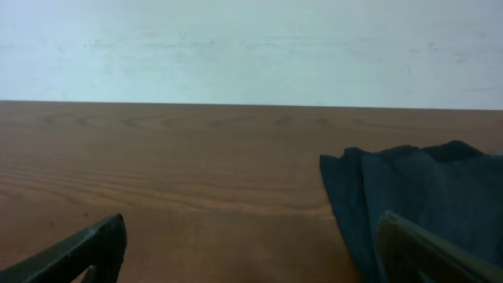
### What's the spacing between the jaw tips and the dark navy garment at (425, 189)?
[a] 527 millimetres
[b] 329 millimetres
[b]

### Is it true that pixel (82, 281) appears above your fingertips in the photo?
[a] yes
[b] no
[b]

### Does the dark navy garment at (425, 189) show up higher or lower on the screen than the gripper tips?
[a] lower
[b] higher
[b]

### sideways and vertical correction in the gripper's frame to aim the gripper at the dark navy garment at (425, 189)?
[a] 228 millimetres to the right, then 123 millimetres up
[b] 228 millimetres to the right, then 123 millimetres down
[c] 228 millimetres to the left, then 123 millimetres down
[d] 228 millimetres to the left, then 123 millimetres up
[b]

